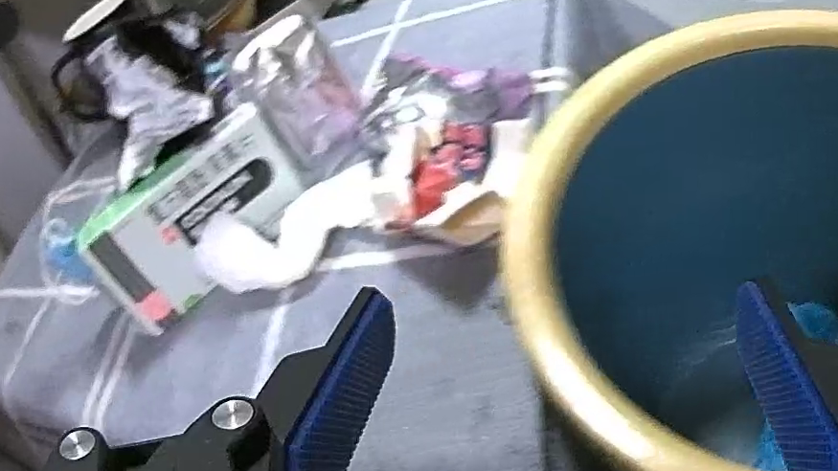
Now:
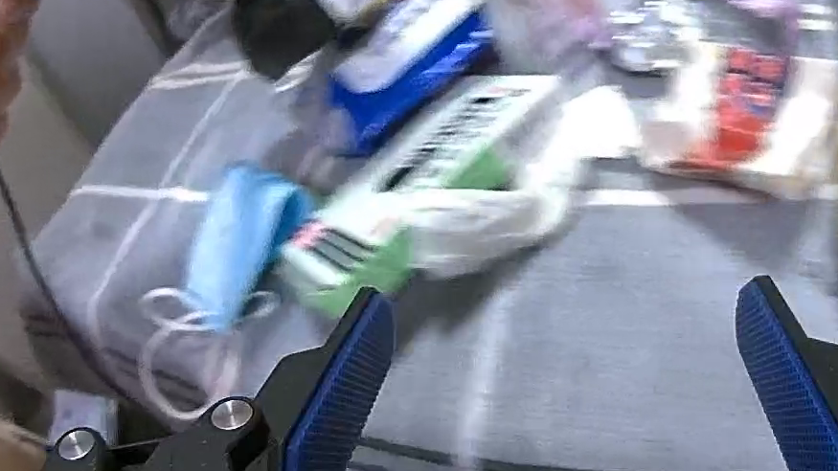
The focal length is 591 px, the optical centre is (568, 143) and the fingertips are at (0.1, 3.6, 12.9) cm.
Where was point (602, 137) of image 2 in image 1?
[349, 211]
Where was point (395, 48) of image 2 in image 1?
[198, 157]
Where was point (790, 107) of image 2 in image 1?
[492, 166]
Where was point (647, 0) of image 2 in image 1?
[390, 90]
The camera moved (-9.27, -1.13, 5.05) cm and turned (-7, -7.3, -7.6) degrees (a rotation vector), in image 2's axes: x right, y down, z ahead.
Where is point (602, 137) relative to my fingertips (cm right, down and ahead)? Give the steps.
Match in image 1: (349, 211)
Lens distortion: too large to triangulate
Depth by eye: about 25.0 cm
Right of the camera = (x - centre x) * depth / focal length = (602 - 568) * 25.0 / 591 = 1.4 cm
Down from the camera = (y - centre y) * depth / focal length = (137 - 143) * 25.0 / 591 = -0.3 cm
Offset = (right, down, depth) - fingertips = (1.4, -0.3, 25.0) - (0.1, 3.6, 12.9) = (1.3, -3.9, 12.1) cm
Between the fingers? no
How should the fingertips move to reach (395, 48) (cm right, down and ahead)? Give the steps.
Match in image 1: (198, 157)
Lens distortion: too large to triangulate
Depth by eye: about 27.7 cm
Right of the camera: about -8.5 cm
Down from the camera: about -4.6 cm
Offset = (right, down, depth) - fingertips = (-8.5, -4.6, 27.7) - (0.1, 3.6, 12.9) = (-8.6, -8.2, 14.8) cm
Between the fingers? no
